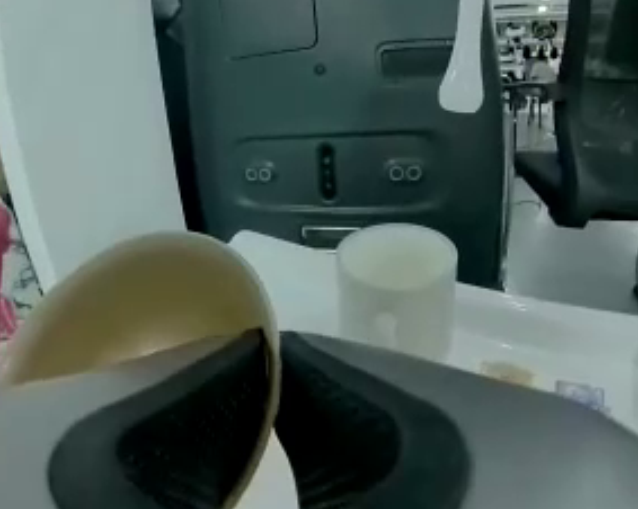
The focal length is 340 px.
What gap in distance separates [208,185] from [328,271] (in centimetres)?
35.4

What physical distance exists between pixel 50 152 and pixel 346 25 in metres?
0.456

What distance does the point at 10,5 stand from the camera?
0.797 ft

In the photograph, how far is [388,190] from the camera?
525 mm

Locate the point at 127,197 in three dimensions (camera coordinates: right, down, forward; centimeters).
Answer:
(-30.2, -8.1, 48.5)

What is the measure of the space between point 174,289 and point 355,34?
0.445 meters

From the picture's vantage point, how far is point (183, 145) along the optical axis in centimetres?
62.7

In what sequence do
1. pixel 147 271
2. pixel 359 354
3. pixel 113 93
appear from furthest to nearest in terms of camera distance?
pixel 113 93 > pixel 147 271 > pixel 359 354

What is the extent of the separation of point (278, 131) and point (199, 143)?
0.564ft

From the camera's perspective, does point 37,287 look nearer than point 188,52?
No

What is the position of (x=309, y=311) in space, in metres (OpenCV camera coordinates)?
(-0.008, 0.054, 0.331)

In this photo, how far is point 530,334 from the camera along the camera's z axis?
0.269m

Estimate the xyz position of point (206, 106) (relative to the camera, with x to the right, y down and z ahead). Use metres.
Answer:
(-0.195, -0.253, 0.533)

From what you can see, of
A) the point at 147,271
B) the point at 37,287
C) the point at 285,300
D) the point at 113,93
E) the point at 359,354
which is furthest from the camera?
the point at 37,287

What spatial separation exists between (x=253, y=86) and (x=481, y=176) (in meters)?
0.387

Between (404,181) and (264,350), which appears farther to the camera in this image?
(404,181)

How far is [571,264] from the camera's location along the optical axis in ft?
5.307

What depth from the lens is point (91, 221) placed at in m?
0.443

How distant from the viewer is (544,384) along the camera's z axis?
0.241 m

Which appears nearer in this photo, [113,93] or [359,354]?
[359,354]

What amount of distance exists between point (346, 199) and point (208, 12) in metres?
0.389

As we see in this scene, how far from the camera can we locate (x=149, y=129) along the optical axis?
1.586 ft

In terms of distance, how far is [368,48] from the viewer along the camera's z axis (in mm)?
427
